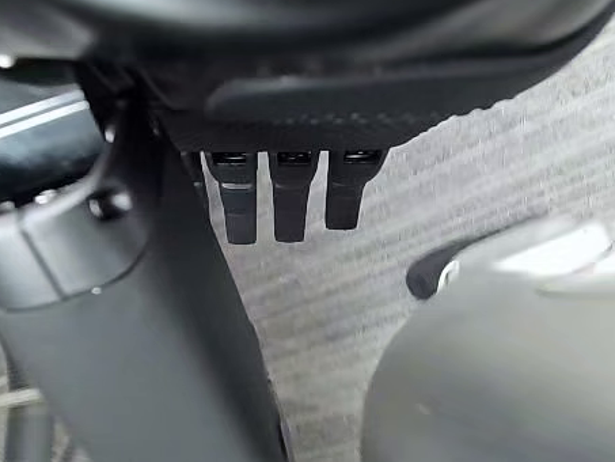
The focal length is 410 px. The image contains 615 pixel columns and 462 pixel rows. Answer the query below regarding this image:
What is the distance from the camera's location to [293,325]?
25.65 inches

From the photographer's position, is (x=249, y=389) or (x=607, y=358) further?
(x=607, y=358)

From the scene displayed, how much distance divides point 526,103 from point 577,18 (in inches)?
23.43

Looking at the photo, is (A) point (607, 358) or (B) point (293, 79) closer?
(B) point (293, 79)

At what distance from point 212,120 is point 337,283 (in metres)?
0.57

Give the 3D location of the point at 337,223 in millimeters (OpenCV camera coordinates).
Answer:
(11, -3, 162)

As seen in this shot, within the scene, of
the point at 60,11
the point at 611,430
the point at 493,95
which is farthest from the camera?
the point at 611,430

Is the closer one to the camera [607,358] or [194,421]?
[194,421]

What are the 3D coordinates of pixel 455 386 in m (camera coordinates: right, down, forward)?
(0.066, 0.069, 0.184)

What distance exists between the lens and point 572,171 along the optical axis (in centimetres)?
55.0

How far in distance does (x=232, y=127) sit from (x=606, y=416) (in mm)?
164

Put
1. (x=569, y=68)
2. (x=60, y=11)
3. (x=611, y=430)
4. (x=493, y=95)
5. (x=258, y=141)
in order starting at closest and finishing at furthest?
(x=60, y=11) → (x=493, y=95) → (x=258, y=141) → (x=611, y=430) → (x=569, y=68)

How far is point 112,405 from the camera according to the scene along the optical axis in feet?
0.19

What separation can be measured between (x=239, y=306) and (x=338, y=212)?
0.288 feet

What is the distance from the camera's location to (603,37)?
1.822 feet

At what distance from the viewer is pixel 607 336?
0.18 m

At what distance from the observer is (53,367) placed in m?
0.05

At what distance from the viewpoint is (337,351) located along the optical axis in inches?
24.53

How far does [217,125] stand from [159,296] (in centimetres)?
3.5

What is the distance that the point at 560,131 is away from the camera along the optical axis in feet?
1.83

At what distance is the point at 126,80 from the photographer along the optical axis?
5.4 cm

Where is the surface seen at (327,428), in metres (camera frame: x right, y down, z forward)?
(0.031, 0.306, 0.617)

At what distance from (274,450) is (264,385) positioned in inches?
0.57
